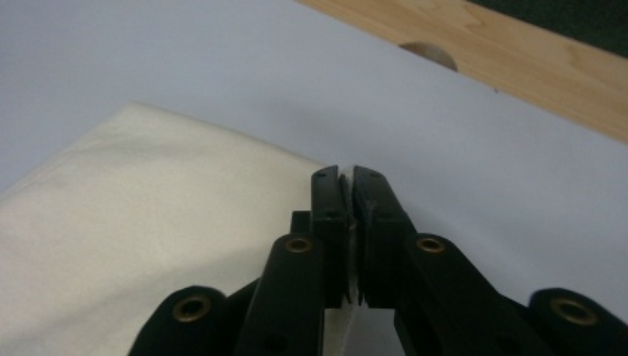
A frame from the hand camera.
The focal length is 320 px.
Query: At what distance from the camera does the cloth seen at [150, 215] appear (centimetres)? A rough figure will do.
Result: 15cm
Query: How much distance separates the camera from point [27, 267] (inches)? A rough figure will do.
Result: 6in
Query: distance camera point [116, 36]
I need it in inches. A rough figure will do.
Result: 8in
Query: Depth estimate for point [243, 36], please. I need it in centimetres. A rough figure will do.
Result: 20cm
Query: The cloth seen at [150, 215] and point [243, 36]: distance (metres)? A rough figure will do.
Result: 0.13m
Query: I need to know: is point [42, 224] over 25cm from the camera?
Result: nope
